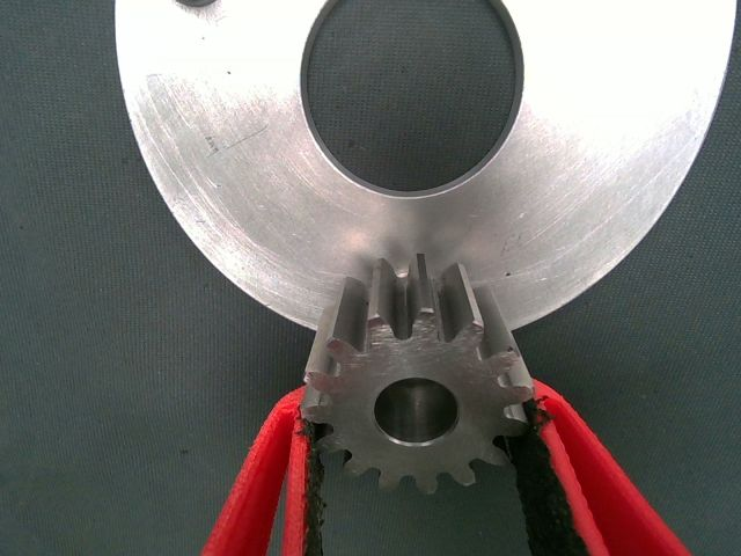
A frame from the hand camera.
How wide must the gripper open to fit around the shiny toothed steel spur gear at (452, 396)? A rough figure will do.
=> 4 cm
